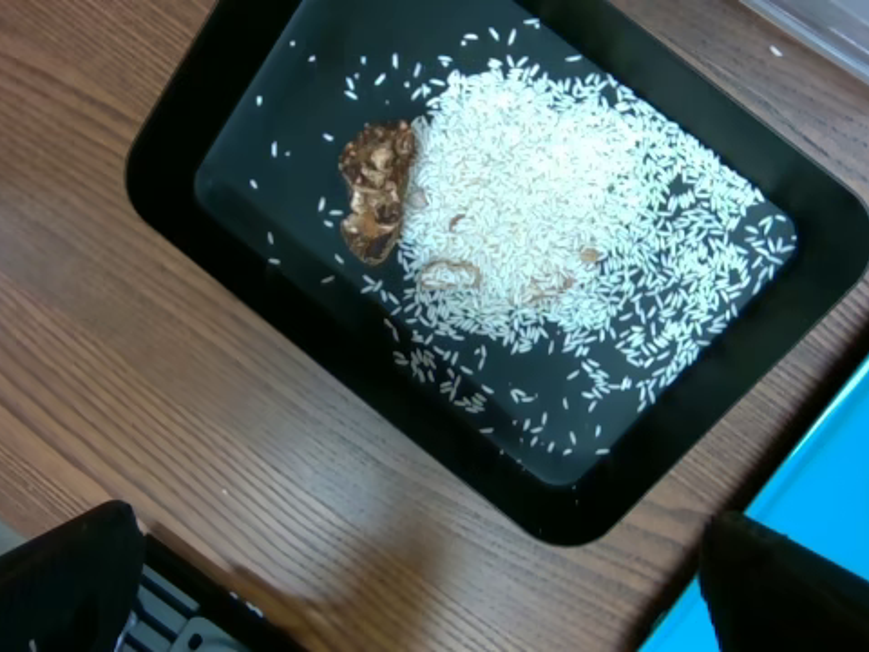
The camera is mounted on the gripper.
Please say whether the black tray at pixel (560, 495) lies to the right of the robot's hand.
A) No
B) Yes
B

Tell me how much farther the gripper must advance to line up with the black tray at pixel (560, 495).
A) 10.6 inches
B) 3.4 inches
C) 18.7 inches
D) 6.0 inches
D

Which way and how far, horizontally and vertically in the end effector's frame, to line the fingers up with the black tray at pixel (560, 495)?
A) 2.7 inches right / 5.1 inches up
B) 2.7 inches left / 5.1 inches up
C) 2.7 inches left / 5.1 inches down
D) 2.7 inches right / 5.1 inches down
D

